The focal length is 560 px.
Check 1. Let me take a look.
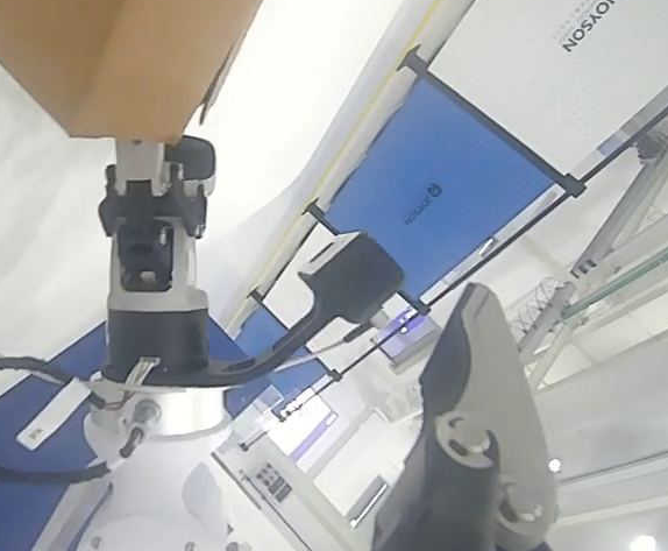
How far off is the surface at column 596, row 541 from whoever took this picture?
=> Around 5.64 metres.
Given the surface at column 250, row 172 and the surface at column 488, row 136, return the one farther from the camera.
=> Farther: the surface at column 488, row 136
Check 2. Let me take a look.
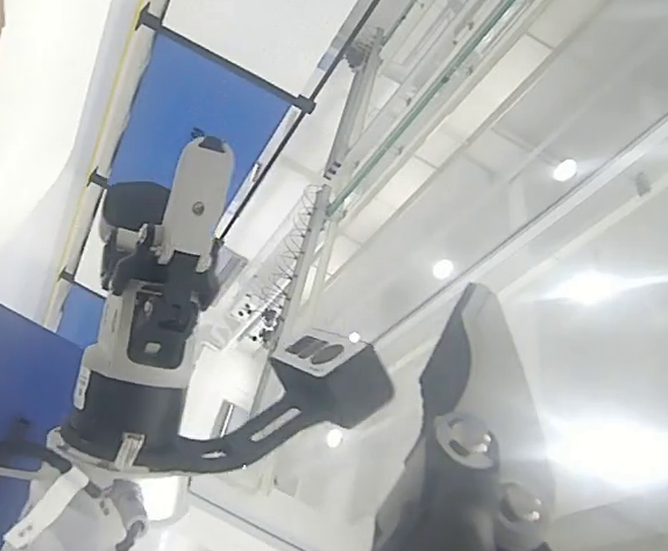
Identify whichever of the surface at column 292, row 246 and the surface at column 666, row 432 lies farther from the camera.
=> The more distant is the surface at column 292, row 246.
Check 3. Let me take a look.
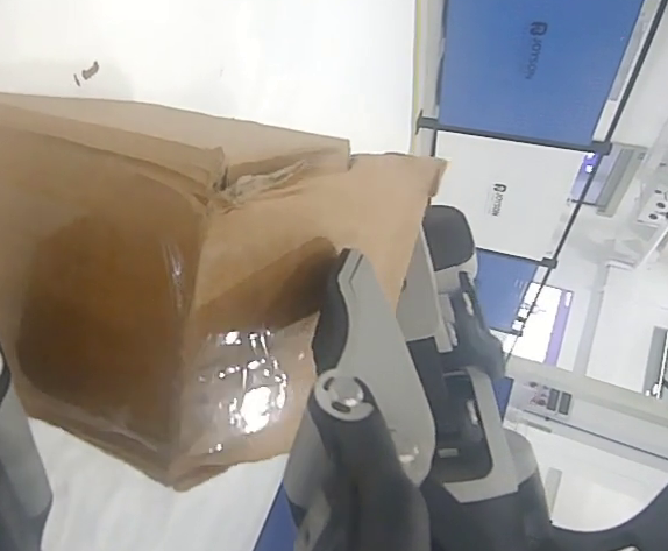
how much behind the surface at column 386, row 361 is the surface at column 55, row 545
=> It's 0.11 metres farther away.
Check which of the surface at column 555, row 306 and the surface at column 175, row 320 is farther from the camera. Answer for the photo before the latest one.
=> The surface at column 555, row 306 sits farther back.
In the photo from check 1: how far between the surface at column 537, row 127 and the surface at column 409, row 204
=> Looks like 0.93 metres.
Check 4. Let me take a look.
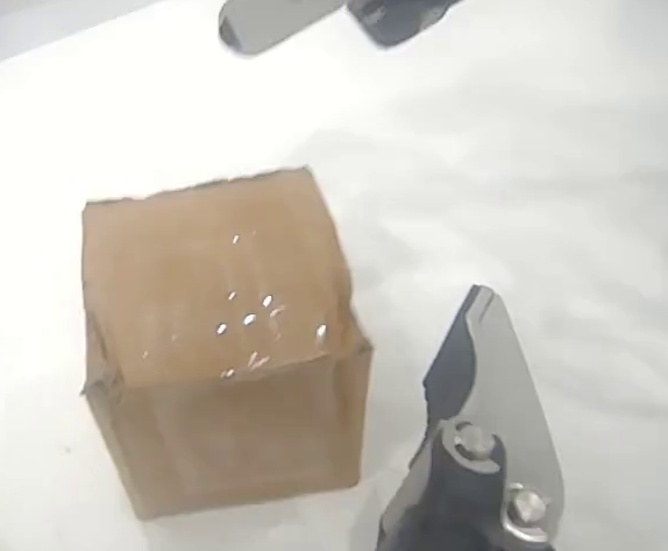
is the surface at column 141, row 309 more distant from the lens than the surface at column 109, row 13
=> no
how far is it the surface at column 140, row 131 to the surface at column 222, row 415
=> My estimate is 0.27 metres.
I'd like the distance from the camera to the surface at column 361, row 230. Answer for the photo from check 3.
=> 0.14 metres from the camera.
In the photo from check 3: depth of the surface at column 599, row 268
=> 7.19 metres.
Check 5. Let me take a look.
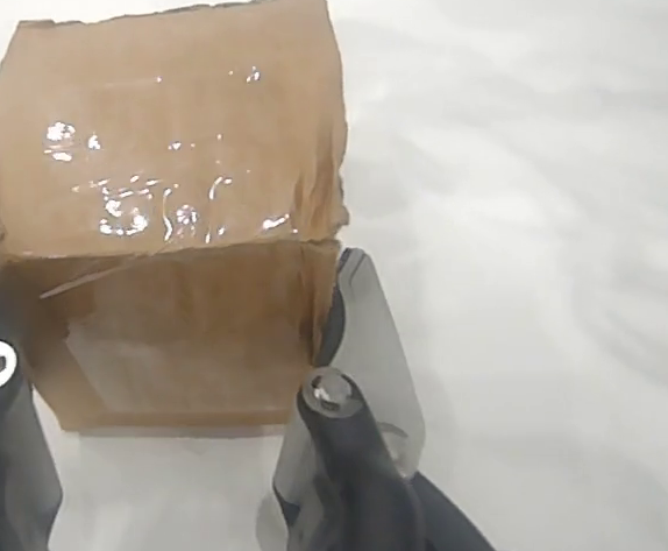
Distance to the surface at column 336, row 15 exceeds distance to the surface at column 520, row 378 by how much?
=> About 0.12 metres further away.
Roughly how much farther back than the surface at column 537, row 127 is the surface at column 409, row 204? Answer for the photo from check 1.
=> Close to 0.69 metres.
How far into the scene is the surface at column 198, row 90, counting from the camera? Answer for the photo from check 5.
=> It's roughly 0.11 metres from the lens.
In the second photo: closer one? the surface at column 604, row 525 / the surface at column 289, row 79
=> The surface at column 289, row 79 is nearer the lens.
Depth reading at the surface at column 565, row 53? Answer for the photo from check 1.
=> I'd estimate 3.02 metres.
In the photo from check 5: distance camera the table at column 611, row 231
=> Looks like 0.21 metres.
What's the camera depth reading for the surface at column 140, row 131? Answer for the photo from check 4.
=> 0.36 metres from the camera.
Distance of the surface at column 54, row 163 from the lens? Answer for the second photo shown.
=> It's about 0.68 metres away.
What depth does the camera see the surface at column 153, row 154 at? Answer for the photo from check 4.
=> 0.35 metres, roughly.
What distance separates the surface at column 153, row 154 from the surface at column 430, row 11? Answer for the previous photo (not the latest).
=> About 0.21 metres.
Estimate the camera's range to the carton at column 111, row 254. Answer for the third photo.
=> Maybe 0.10 metres.
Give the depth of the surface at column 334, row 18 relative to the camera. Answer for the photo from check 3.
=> Estimated at 0.37 metres.
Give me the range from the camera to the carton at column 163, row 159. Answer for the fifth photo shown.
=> I'd say 0.10 metres.
